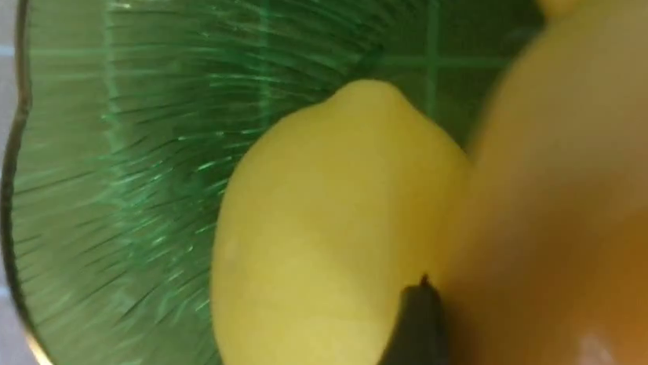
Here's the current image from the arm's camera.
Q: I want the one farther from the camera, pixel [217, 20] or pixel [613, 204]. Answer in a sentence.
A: Of the pair pixel [217, 20] and pixel [613, 204], the one farther out is pixel [217, 20].
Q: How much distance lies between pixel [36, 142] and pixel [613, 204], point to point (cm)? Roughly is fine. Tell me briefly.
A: distance from pixel [36, 142] to pixel [613, 204] is roughly 15 centimeters
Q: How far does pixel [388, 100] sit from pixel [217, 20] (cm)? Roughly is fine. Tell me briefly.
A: Between pixel [217, 20] and pixel [388, 100], the distance is 7 centimeters.
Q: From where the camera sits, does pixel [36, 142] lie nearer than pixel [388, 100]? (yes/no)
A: no
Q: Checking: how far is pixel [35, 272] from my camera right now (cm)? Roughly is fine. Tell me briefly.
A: The distance between the lens and pixel [35, 272] is 20 centimeters.
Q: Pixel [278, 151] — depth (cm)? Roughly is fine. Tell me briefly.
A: By my estimate, pixel [278, 151] is 15 centimeters from the camera.
